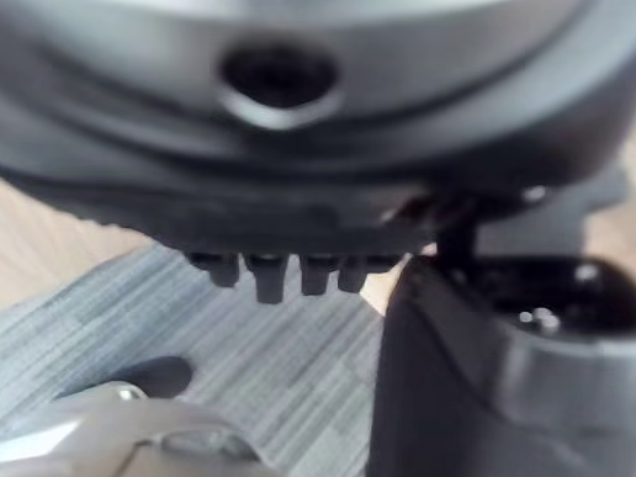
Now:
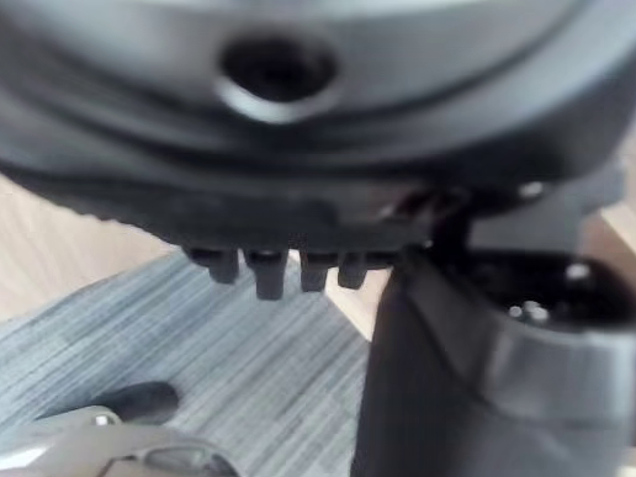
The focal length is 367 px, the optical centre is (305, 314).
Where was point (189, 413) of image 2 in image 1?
[202, 384]
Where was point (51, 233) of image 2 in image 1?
hidden
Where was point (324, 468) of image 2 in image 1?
[338, 432]
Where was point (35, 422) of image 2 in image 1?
[58, 398]
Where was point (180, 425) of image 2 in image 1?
[194, 397]
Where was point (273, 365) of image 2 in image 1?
[281, 335]
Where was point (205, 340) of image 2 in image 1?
[214, 314]
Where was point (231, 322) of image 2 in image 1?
[238, 295]
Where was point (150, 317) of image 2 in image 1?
[160, 294]
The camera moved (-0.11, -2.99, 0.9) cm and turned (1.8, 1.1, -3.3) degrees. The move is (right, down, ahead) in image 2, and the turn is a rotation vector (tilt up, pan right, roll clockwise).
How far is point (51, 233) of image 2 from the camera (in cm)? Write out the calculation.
In image 1: hidden, so can't triangulate
Depth ≈ 35.7 cm
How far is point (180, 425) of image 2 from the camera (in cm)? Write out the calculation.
In image 1: (194, 397)
Lens distortion: small
With the camera's turn undone = (194, 397) rotated by (-1.8, -1.1, 3.3) degrees = (180, 403)
Disparity in y = 403 - 425 = -22 px
Pixels from centre = 403 - 314 = 89 px
Depth = (focal length * move down - pixels from centre * move ahead) / disparity = (367 * (-2.99) - 89 * 0.9) / (-22) = (-1097.33 - 80.1) / (-22) = -1177.43 / (-22) = 53.5 cm
